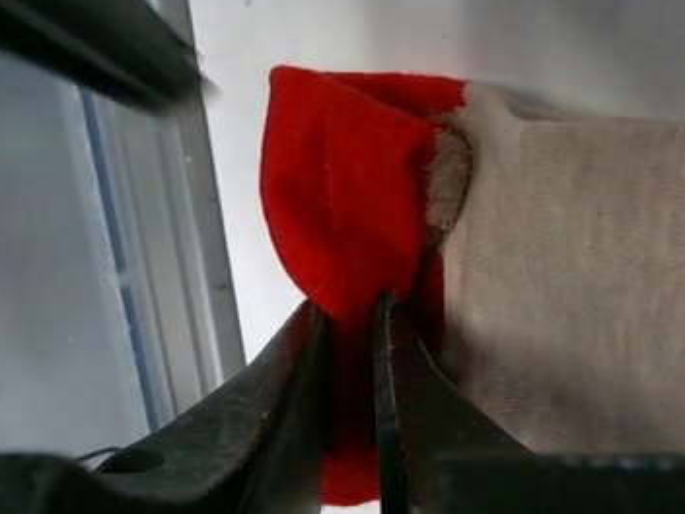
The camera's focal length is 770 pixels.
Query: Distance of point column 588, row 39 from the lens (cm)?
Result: That's 11.8 centimetres.
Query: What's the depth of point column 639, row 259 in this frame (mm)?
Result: The camera is 113 millimetres from point column 639, row 259.
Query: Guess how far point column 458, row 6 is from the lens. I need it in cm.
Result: Close to 13.7 centimetres.
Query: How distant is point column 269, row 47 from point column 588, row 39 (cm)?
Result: My estimate is 9.2 centimetres.
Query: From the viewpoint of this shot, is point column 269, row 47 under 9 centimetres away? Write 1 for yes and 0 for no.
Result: 0
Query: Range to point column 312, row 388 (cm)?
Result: It's 11.6 centimetres away.
